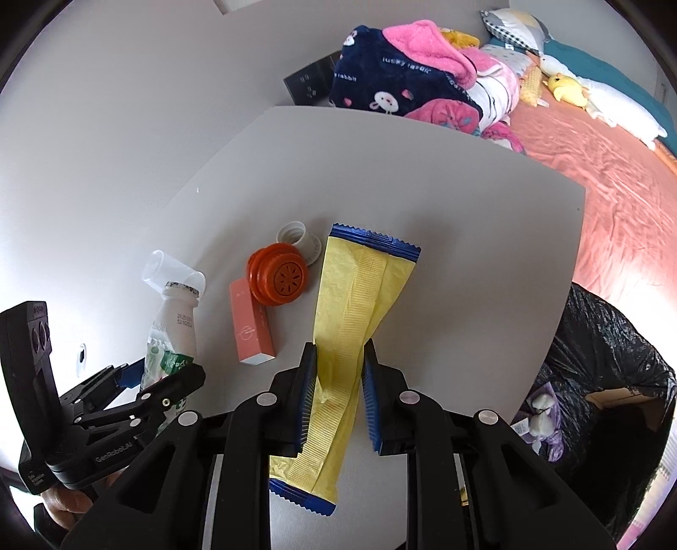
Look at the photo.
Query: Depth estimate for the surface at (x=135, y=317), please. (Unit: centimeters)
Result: Depth: 25.1 cm.
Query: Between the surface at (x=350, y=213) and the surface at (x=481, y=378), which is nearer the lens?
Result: The surface at (x=481, y=378) is nearer.
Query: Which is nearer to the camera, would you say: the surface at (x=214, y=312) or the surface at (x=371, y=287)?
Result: Going with the surface at (x=371, y=287).
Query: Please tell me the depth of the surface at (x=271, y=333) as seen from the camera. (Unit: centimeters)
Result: It's about 18.6 cm away.
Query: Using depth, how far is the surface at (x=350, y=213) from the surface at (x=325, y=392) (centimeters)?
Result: Approximately 15.0 cm.
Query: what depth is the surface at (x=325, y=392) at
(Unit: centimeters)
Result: 11.1 cm from the camera.
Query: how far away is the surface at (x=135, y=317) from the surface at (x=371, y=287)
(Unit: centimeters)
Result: Around 30.5 cm, point to point.
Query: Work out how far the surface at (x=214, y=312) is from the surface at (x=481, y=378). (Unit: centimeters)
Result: Roughly 21.5 cm in a straight line.
